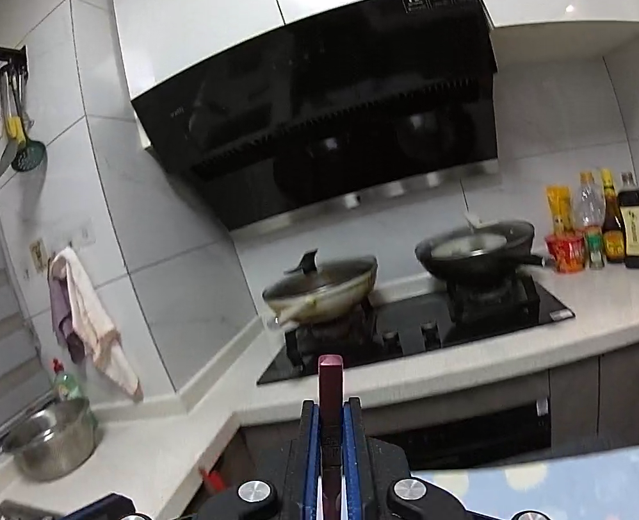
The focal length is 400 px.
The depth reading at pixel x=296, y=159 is 1141 mm.
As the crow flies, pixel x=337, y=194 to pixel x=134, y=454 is 914 mm.
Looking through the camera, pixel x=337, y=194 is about 1218 mm away.
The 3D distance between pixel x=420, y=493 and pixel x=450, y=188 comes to 1242 mm.
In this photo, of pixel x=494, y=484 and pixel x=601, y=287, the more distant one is pixel x=601, y=287.
